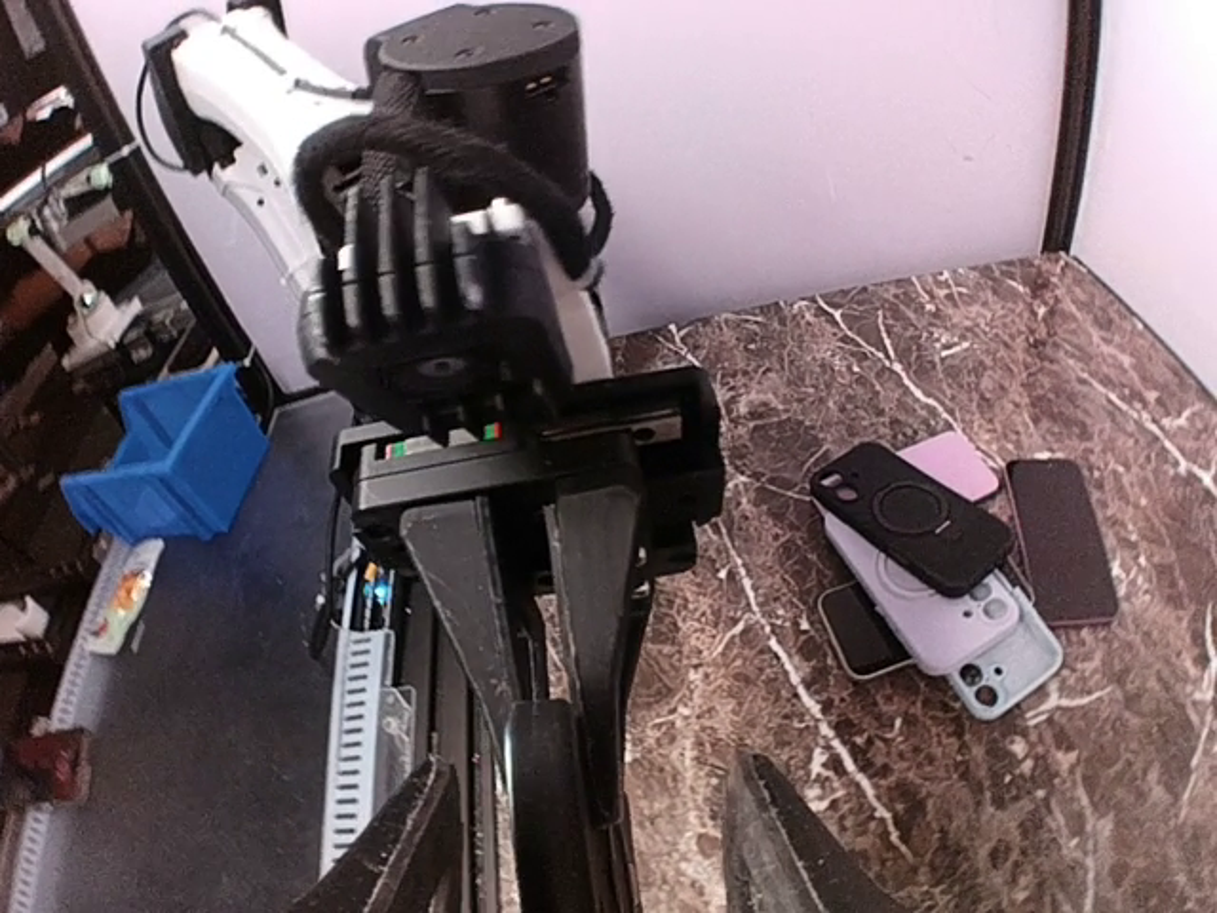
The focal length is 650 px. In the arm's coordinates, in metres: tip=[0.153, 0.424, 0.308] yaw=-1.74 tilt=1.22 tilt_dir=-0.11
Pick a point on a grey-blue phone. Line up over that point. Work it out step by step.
Grey-blue phone: at (991, 683)
Going straight down, the gripper lands at: (607, 807)
Error right in the image ≈ 0.199 m
Error up in the image ≈ 0.106 m
Image right, in the arm's axes = (cos(yaw), sin(yaw)) = (cos(-1.74), sin(-1.74)) = (-0.168, -0.986)
Image up, in the arm's axes = (-sin(yaw), cos(yaw)) = (0.986, -0.168)
Move = error right × image right + error up × image up = 0.199 × (-0.168, -0.986) + 0.106 × (0.986, -0.168) = (0.071, -0.214) m
Goal = tip + move = (0.153, 0.424) + (0.071, -0.214) = (0.224, 0.210) m
Length of the move = √(0.071² + (-0.214)²) = 0.225 m
Lined up to begin with (within 0.02 m)? 0.225 ≥ 0.02, so no
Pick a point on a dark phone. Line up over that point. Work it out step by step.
Dark phone: at (1067, 562)
Going straight down, the gripper lands at: (607, 807)
Error right in the image ≈ 0.293 m
Error up in the image ≈ 0.182 m
Image right, in the arm's axes = (cos(yaw), sin(yaw)) = (cos(-1.74), sin(-1.74)) = (-0.168, -0.986)
Image up, in the arm's axes = (-sin(yaw), cos(yaw)) = (0.986, -0.168)
Move = error right × image right + error up × image up = 0.293 × (-0.168, -0.986) + 0.182 × (0.986, -0.168) = (0.130, -0.319) m
Goal = tip + move = (0.153, 0.424) + (0.130, -0.319) = (0.283, 0.105) m
Length of the move = √(0.130² + (-0.319)²) = 0.344 m
Lined up to begin with (within 0.02 m)? 0.344 ≥ 0.02, so no
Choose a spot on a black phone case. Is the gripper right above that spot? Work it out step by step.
Black phone case: at (940, 537)
Going straight down, the gripper lands at: (607, 807)
Error right in the image ≈ 0.185 m
Error up in the image ≈ 0.203 m
Image right, in the arm's axes = (cos(yaw), sin(yaw)) = (cos(-1.74), sin(-1.74)) = (-0.168, -0.986)
Image up, in the arm's axes = (-sin(yaw), cos(yaw)) = (0.986, -0.168)
Move = error right × image right + error up × image up = 0.185 × (-0.168, -0.986) + 0.203 × (0.986, -0.168) = (0.169, -0.217) m
Goal = tip + move = (0.153, 0.424) + (0.169, -0.217) = (0.322, 0.207) m
Length of the move = √(0.169² + (-0.217)²) = 0.275 m
Lined up (within 0.02 m)? 0.275 ≥ 0.02, so no
